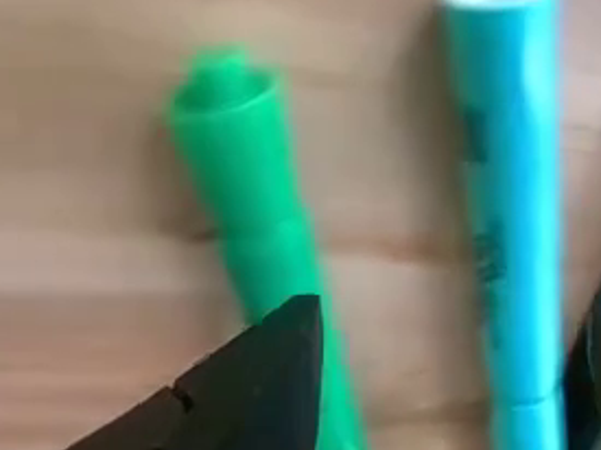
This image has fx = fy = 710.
Between the spot at pixel [272, 31] and the spot at pixel [189, 324], the one closer to the camera is the spot at pixel [272, 31].
The camera is separated from the spot at pixel [313, 400] by 3.9 inches.
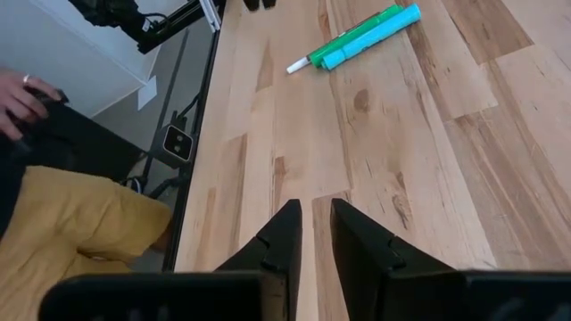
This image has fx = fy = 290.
Between the spot at pixel [392, 153] and the spot at pixel [294, 172], the one closer to the camera is the spot at pixel [392, 153].
The camera is separated from the spot at pixel [497, 32] by 10.7 inches.
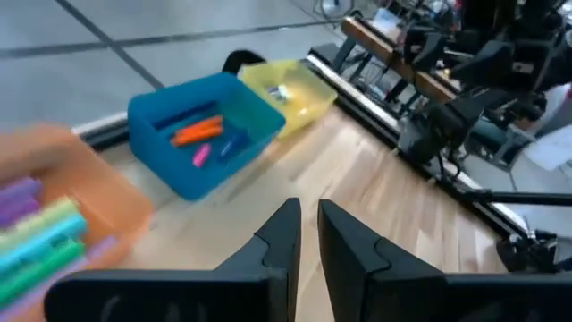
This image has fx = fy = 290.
Between the spot at pixel [532, 253] and the spot at pixel [76, 40], the one closer to the camera is the spot at pixel [532, 253].
The camera is separated from the spot at pixel [399, 63] by 63.9 inches.
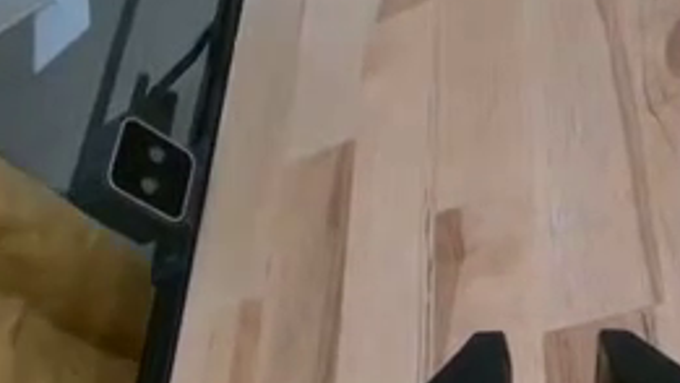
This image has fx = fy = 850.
Between the spot at pixel [160, 1] and the spot at pixel [629, 95], the one closer to the camera is the spot at pixel [629, 95].
The camera is separated from the spot at pixel [399, 345] by 12.5 inches.
